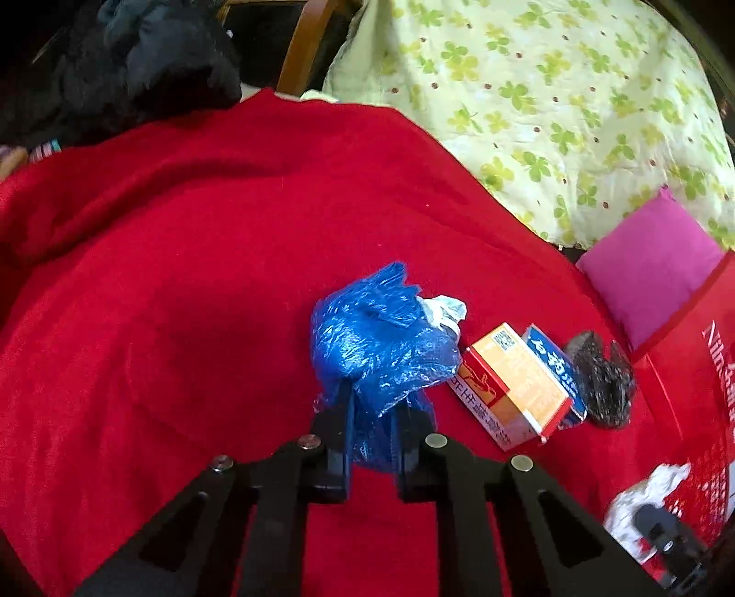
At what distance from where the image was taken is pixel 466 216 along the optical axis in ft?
1.360

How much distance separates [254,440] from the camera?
0.129 metres

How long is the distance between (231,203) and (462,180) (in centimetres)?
42.5

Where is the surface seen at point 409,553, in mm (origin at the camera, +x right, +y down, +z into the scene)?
(23, 129, 111)

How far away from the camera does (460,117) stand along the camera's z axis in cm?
56.6

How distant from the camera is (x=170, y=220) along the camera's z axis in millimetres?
206

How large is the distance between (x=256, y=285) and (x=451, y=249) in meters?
0.237

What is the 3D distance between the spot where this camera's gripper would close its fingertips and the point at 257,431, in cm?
6.4

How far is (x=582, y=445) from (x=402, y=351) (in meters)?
0.235

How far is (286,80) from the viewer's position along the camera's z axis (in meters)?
0.557

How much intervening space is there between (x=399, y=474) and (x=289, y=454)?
32mm

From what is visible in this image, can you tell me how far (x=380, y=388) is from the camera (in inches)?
4.15

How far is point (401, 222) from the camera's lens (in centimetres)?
33.1

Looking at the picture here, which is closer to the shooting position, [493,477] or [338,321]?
[493,477]

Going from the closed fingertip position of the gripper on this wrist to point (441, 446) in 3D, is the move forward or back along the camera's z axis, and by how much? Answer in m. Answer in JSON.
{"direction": "back", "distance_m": 0.057}

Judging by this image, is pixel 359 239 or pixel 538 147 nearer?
pixel 359 239

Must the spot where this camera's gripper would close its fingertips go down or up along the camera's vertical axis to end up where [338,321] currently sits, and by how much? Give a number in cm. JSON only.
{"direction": "up", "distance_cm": 3.2}

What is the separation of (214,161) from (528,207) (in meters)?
0.738

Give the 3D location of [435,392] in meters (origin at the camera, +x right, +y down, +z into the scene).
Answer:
(0.048, 0.054, 0.187)

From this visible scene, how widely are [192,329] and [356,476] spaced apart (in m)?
0.132

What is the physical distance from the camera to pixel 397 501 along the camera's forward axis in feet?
0.430

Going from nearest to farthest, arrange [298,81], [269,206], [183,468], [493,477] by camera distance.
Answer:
[493,477] → [183,468] → [269,206] → [298,81]

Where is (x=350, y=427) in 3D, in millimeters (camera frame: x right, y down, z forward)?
(-5, 38, 89)

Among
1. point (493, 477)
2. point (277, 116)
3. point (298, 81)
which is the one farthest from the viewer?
point (298, 81)

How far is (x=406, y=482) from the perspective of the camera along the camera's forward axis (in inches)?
2.63

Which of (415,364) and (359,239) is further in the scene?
(359,239)

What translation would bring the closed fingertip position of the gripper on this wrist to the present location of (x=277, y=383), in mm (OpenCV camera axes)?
(-52, 5, 25)
